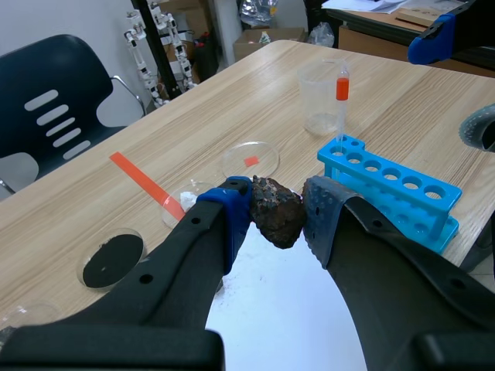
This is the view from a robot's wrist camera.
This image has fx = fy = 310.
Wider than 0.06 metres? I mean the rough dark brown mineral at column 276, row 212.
nope
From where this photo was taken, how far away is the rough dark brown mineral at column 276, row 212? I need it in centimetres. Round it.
14
